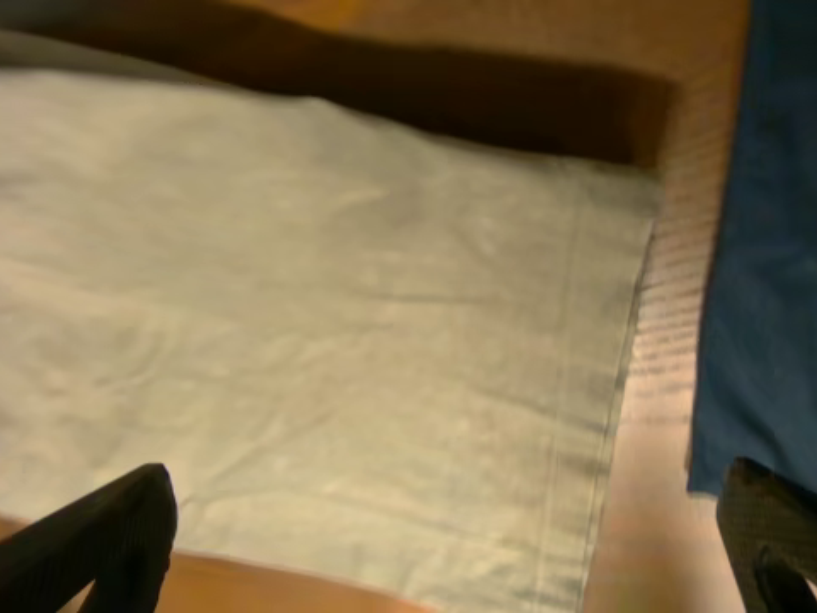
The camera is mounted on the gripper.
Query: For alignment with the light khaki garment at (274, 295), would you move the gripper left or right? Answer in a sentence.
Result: Aligning the TCP with the light khaki garment requires a shift to the left.
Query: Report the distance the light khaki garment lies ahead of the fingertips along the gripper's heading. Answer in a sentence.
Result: Along the tool axis, the light khaki garment sits beyond the tool tip by 5.5 in.
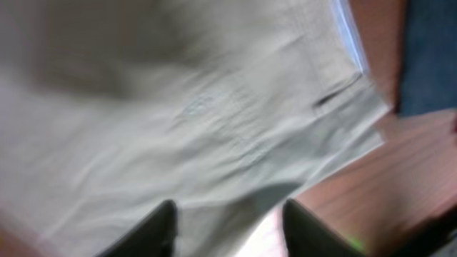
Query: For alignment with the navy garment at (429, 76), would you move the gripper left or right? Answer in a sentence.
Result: Aligning the TCP with the navy garment at (429, 76) requires a shift to the right.
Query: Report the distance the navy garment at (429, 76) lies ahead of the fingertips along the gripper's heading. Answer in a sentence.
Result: Along the tool axis, the navy garment at (429, 76) sits beyond the tool tip by 7.0 in.
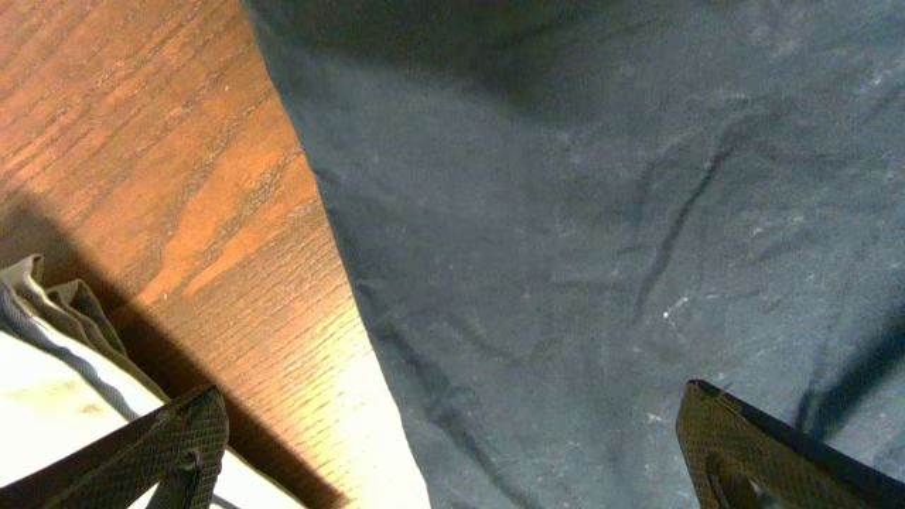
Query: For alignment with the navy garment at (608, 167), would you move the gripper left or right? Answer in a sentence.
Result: Aligning the TCP with the navy garment requires a shift to the right.
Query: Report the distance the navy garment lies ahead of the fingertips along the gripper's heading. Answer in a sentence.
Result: Along the tool axis, the navy garment sits beyond the tool tip by 3.8 in.
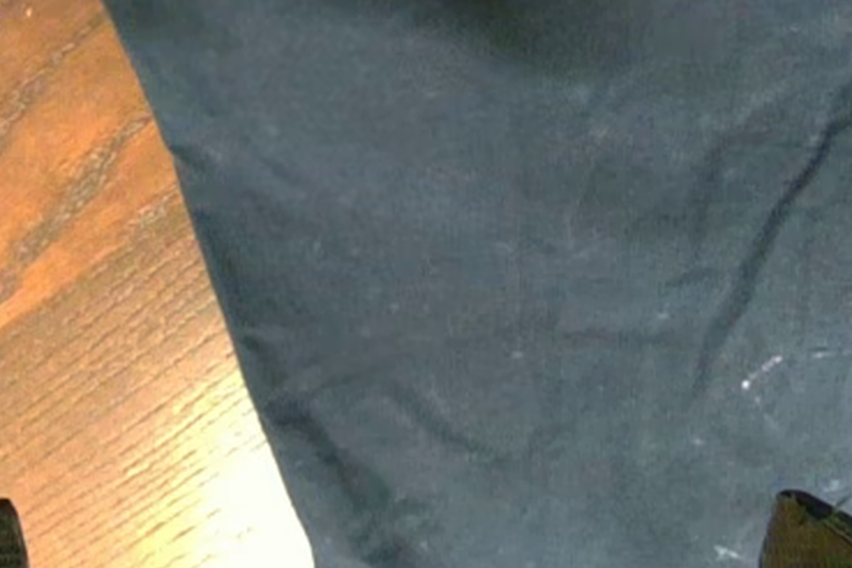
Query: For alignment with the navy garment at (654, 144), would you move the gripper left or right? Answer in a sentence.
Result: Aligning the TCP with the navy garment requires a shift to the right.
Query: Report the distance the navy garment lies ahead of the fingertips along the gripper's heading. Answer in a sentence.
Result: Along the tool axis, the navy garment sits beyond the tool tip by 3.8 in.
